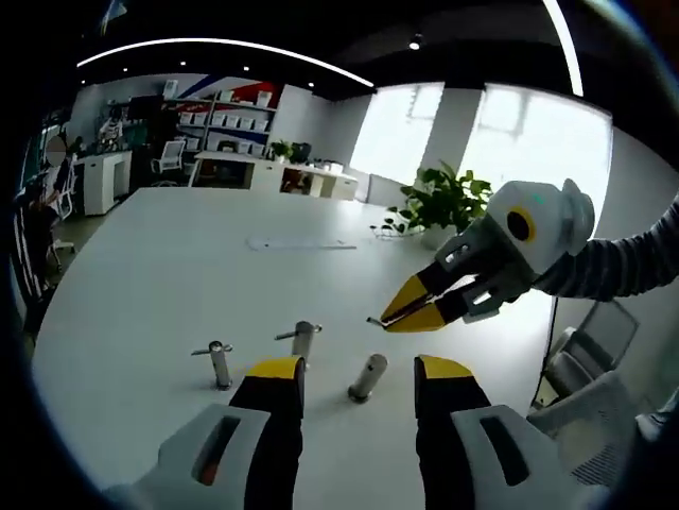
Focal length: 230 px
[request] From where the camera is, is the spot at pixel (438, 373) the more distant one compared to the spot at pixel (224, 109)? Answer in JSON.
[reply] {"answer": false}
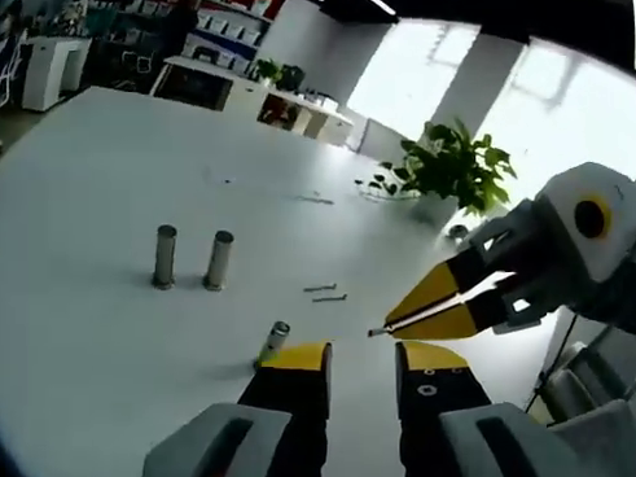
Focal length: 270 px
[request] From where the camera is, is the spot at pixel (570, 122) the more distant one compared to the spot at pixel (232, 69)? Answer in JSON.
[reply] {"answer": false}
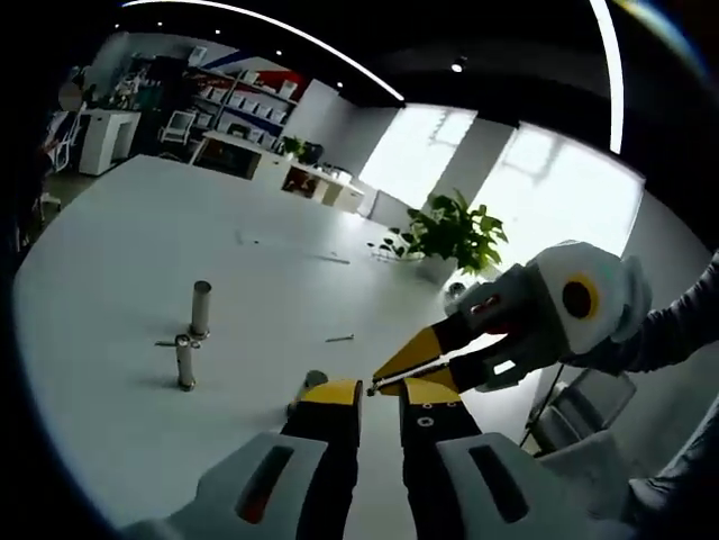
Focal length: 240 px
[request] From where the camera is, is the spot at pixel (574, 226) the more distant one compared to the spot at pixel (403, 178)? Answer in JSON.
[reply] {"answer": false}
